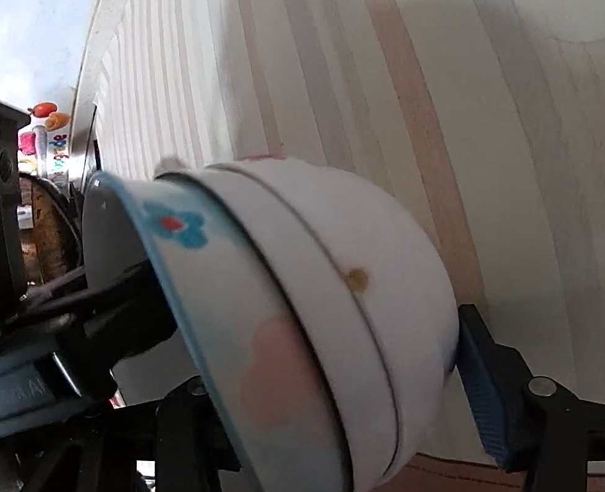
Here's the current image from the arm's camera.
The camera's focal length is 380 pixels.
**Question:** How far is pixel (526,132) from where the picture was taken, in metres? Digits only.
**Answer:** 0.089

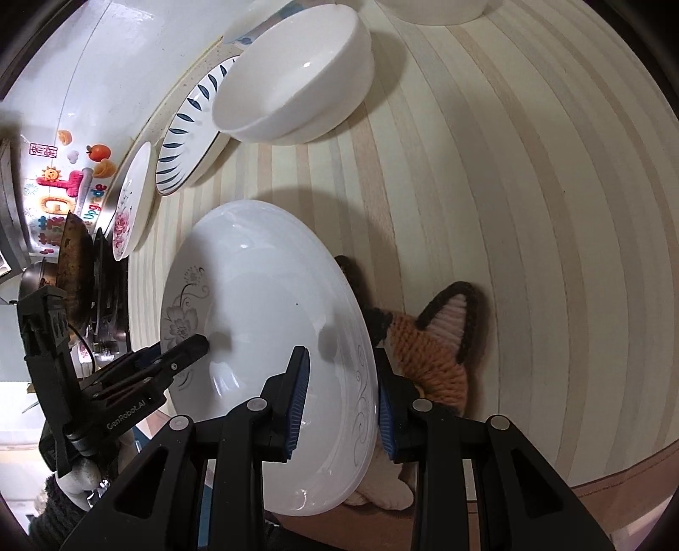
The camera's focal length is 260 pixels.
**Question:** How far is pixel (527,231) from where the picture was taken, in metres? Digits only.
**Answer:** 0.092

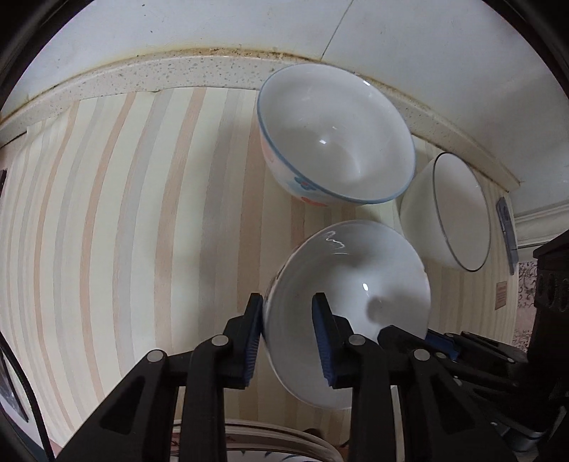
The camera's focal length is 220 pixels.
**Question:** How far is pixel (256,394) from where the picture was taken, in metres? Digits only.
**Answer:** 0.149

